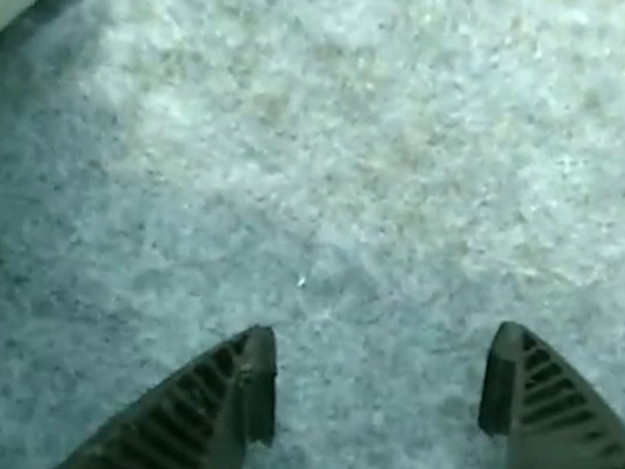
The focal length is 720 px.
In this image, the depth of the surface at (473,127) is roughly 13 centimeters.
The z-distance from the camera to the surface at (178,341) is 13 centimeters.
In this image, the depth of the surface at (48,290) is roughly 13 centimeters.
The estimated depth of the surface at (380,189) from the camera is 13 centimeters.
